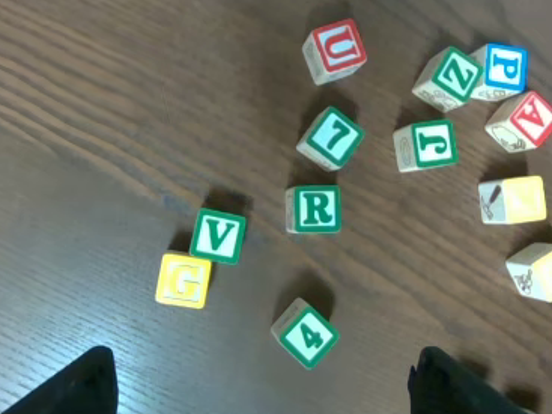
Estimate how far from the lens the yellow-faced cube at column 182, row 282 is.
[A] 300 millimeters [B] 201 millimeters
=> [A]
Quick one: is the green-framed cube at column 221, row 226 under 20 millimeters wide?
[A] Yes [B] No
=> [B]
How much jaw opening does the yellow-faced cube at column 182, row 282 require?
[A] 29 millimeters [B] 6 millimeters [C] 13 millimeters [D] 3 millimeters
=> [A]
